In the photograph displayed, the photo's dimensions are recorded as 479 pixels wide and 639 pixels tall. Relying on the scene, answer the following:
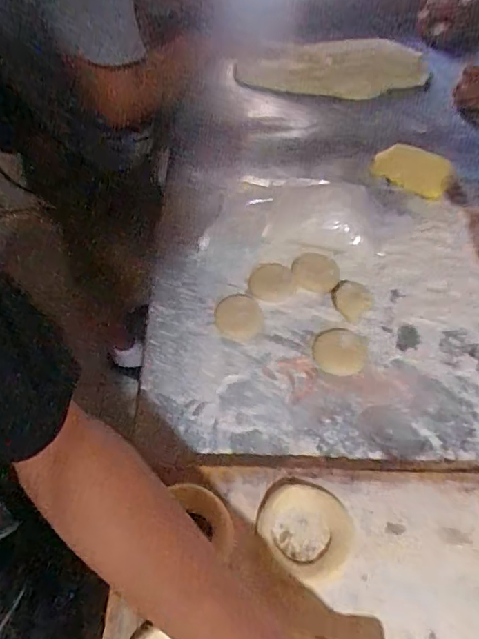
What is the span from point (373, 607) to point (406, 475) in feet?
0.385

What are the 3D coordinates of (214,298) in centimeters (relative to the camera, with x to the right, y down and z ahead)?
(-2.9, -2.5, 60.0)

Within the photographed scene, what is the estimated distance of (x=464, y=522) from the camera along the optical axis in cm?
43.0

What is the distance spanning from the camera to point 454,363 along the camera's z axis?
0.560m

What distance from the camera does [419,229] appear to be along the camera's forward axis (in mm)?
654

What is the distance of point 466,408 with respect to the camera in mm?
530

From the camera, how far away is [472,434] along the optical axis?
0.511m

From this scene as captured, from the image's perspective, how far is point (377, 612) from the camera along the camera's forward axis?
0.390m

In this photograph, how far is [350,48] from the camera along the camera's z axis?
2.254ft

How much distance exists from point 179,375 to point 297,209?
0.852 ft

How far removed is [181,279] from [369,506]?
33.6cm

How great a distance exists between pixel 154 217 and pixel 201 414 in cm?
25.9

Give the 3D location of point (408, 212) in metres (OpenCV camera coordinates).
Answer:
(0.226, -0.142, 0.669)

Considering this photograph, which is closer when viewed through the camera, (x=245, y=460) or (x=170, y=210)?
(x=245, y=460)

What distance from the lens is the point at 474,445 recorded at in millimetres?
504

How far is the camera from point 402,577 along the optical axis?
40.6 cm

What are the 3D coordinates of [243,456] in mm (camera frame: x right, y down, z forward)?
(4, 133, 488)

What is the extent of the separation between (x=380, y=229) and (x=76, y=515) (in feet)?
1.622

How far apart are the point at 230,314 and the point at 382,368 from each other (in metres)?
0.182

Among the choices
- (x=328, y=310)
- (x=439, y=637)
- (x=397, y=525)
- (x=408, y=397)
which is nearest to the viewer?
(x=439, y=637)

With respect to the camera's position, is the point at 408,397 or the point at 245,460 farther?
the point at 408,397

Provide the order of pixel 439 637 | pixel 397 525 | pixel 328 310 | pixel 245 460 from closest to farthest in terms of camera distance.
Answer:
1. pixel 439 637
2. pixel 397 525
3. pixel 245 460
4. pixel 328 310

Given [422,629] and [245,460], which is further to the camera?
[245,460]
